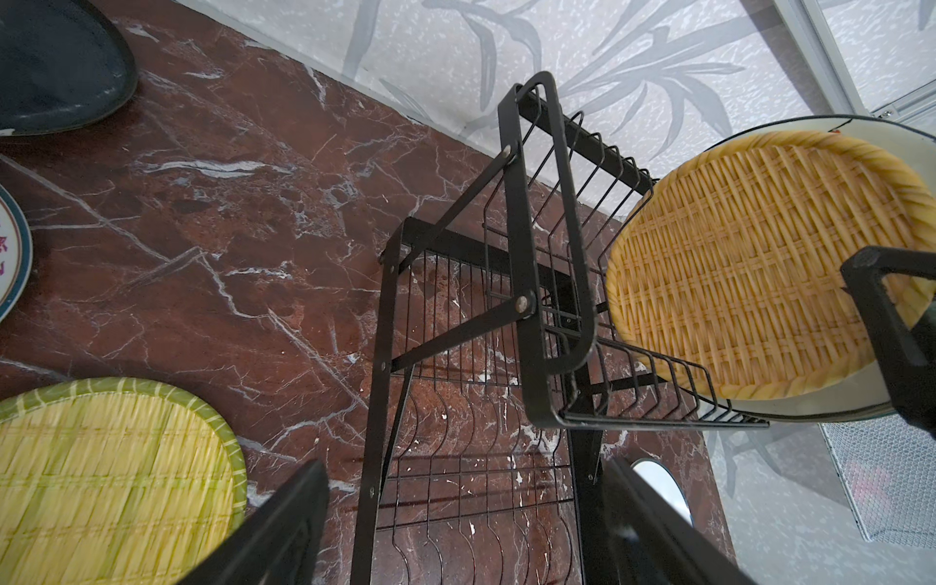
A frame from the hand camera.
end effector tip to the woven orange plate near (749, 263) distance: 26.1cm
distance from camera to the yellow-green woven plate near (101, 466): 22.3cm
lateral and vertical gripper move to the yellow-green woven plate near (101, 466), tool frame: left: 25.0cm; down: 11.3cm
